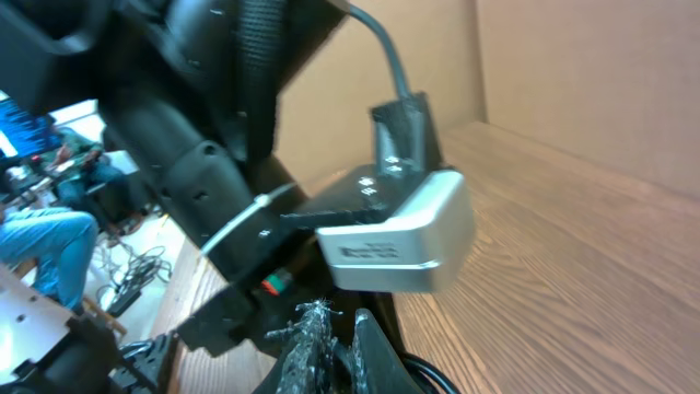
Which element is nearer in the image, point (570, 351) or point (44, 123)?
point (570, 351)

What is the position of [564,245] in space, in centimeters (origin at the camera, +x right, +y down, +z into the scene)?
(28.9, 6.7, 46.9)

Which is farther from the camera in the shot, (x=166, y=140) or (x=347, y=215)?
(x=166, y=140)

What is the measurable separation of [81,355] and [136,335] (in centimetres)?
194.6

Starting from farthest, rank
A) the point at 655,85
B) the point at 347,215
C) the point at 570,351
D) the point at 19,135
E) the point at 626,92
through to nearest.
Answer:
the point at 19,135 > the point at 626,92 > the point at 655,85 > the point at 570,351 > the point at 347,215

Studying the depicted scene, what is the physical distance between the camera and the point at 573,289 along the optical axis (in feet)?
1.331

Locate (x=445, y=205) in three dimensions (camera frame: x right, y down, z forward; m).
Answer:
(0.028, 0.003, 0.101)

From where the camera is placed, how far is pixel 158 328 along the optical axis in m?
0.570

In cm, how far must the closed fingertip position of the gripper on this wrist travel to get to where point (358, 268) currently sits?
2.3

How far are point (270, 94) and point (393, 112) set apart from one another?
0.157 feet

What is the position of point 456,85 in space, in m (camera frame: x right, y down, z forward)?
(0.287, -0.287, 0.930)

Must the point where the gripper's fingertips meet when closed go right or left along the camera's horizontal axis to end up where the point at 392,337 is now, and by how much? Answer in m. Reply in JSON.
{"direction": "right", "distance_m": 0.021}

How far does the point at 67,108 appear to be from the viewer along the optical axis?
0.495 ft

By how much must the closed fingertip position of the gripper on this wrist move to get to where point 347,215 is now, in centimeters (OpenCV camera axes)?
(0.0, -2.9, 1.5)

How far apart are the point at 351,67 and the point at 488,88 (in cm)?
33.9

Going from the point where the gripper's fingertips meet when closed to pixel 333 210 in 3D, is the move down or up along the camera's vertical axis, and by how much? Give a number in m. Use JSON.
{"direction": "up", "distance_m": 0.030}

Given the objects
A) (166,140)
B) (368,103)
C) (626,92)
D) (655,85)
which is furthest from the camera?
(368,103)

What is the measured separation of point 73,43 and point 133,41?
0.020 metres

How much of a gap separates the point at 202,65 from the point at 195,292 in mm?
586

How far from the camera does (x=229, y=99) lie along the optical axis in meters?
0.140

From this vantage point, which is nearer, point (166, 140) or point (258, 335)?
point (258, 335)

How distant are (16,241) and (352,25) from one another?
1.620 m

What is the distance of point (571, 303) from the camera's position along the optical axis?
0.390 meters

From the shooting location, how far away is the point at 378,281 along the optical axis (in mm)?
112

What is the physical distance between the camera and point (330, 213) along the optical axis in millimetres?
112

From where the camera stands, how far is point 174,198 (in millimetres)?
153

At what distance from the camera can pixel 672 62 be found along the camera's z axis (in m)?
0.450
